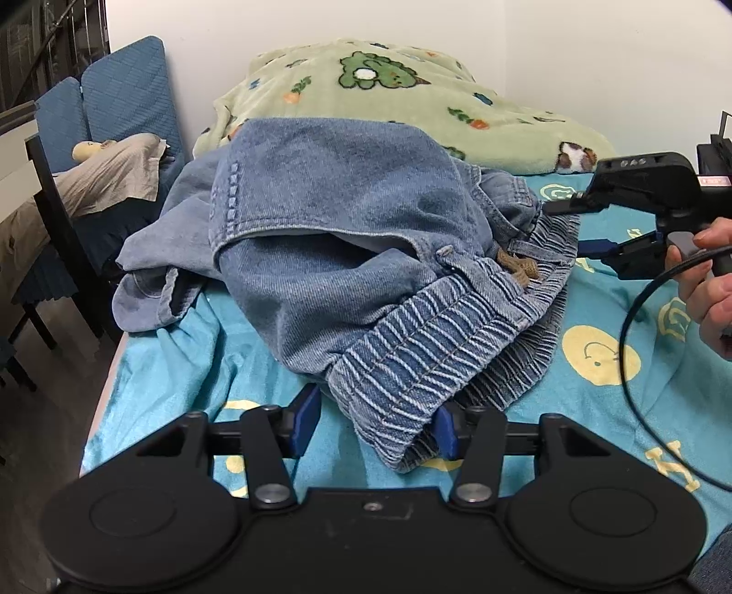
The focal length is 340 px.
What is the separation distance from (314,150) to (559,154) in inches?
22.06

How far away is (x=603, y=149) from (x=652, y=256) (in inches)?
18.78

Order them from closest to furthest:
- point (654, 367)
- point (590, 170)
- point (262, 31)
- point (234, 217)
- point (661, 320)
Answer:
point (234, 217), point (654, 367), point (661, 320), point (590, 170), point (262, 31)

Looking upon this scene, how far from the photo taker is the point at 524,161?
51.8cm

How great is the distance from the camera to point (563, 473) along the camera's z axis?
0.061 meters

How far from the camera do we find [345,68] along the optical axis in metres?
0.582

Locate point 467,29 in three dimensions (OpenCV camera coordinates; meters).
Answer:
(0.351, -1.056, 0.902)

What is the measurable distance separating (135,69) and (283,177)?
1.185 m

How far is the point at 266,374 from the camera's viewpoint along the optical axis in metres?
0.225

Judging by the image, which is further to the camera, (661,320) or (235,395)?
(661,320)

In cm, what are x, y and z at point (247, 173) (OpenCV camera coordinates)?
(-5.9, -6.6, 14.3)

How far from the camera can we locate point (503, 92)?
1.091 meters

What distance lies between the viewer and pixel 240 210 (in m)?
0.140

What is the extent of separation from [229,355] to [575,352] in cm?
26.4

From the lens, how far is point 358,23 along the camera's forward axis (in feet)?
2.777

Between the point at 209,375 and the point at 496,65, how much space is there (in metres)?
1.421

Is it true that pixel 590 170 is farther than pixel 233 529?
Yes

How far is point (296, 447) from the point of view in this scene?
9.7 cm

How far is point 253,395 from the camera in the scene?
21.1cm

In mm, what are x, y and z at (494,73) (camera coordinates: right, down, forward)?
(475, -946, 1034)

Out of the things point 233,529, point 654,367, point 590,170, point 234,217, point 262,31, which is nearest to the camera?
point 233,529

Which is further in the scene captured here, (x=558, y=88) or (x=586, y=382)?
(x=558, y=88)

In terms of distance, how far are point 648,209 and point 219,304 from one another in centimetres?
37.7
